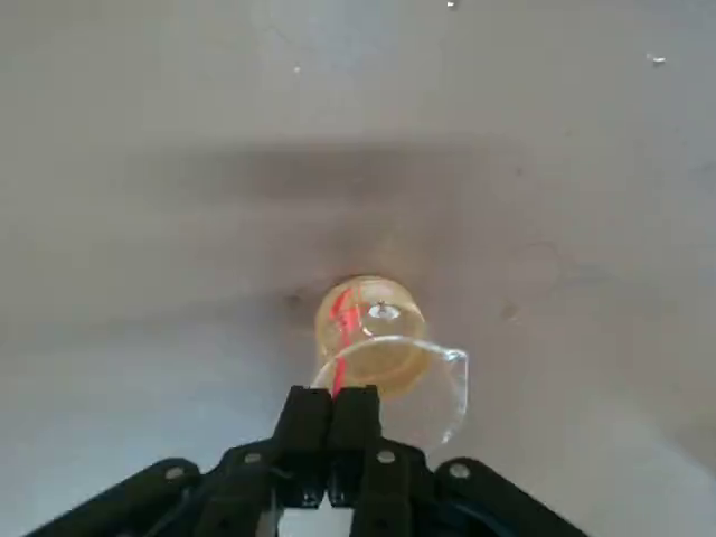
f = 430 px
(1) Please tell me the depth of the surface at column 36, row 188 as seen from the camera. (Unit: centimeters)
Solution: I'd say 24.6 centimeters.
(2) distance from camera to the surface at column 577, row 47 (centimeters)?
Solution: Estimated at 24.2 centimeters.
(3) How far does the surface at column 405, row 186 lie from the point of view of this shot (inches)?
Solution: 10.4 inches.
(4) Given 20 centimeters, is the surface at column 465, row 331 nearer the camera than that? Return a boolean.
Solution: False
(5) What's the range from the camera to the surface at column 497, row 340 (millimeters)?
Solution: The depth is 314 millimeters.
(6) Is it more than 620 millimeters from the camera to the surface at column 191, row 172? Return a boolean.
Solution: False
